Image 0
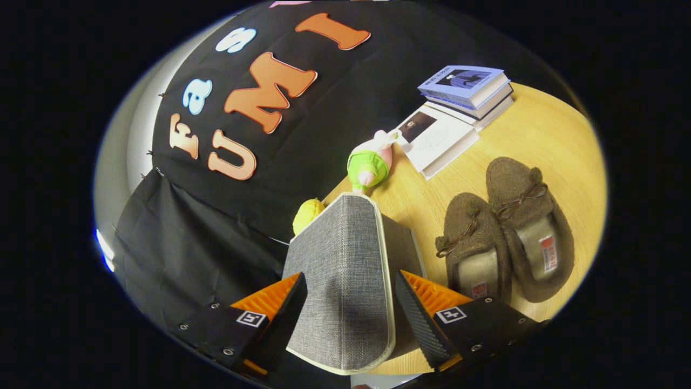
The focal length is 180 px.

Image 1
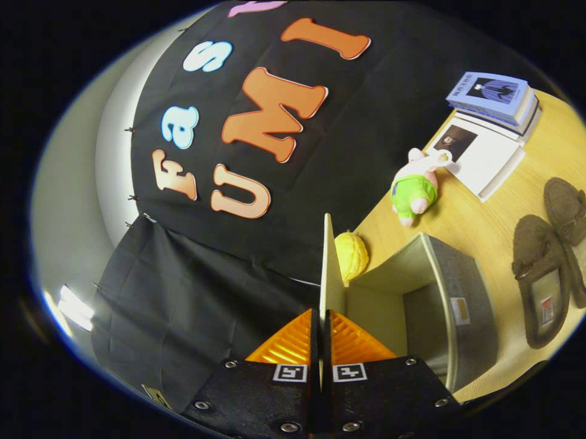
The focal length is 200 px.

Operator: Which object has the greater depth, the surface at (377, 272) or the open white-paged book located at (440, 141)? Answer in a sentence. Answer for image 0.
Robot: The more distant is the open white-paged book located at (440, 141).
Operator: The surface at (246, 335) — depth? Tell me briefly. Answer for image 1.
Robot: Roughly 89.1 cm.
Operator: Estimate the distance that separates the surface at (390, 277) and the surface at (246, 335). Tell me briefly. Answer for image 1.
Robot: approx 94.1 cm
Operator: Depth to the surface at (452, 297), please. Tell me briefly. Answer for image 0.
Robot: Somewhere near 8.6 cm.
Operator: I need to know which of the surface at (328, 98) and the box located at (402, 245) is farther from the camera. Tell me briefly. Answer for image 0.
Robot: the surface at (328, 98)
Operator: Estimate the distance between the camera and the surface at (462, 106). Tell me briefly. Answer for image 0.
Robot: Close to 25.8 cm.
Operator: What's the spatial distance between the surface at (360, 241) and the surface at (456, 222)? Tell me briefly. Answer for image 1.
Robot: approx 31.5 cm
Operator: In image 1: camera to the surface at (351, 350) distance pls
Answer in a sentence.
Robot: It's roughly 8.2 cm from the lens.
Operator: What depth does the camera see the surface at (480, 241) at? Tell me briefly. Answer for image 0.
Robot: Around 14.9 cm.
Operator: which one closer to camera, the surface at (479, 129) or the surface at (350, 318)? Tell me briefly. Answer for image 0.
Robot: Closer: the surface at (350, 318)
